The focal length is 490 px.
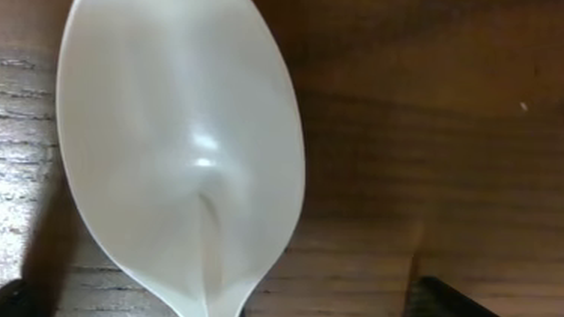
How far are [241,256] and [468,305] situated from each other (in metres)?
0.039

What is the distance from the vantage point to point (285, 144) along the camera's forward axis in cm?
8.4

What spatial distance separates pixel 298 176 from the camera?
3.41 inches

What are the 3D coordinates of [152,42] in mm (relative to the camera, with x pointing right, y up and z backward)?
(-20, 18, -74)

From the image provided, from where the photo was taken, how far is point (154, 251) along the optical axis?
0.090m

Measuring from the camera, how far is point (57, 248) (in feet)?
0.291

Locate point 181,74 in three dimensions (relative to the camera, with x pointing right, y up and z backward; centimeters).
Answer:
(-1.6, 1.4, -7.7)

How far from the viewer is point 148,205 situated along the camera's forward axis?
0.086 metres

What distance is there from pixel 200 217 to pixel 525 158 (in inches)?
2.36

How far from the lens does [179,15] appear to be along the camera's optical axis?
0.239 ft

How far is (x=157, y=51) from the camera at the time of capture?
0.246ft

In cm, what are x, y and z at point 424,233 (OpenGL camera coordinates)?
(2.7, -1.4, -9.8)

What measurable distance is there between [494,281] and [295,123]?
0.054 m

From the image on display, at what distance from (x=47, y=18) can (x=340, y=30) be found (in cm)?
4.8

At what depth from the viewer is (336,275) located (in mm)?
99

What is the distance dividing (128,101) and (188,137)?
0.012 meters

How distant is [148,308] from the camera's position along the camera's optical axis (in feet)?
0.315

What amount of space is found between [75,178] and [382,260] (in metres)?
0.060
